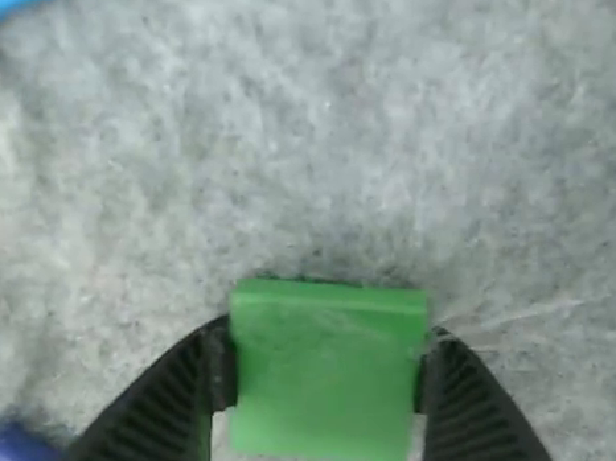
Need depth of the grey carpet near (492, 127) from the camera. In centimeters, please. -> 10.4 centimeters
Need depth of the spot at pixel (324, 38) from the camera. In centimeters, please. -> 9.9 centimeters
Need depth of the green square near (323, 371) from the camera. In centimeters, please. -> 10.7 centimeters
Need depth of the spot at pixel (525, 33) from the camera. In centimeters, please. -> 10.0 centimeters
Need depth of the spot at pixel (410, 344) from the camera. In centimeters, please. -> 10.5 centimeters
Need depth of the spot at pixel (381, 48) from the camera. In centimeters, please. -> 9.9 centimeters
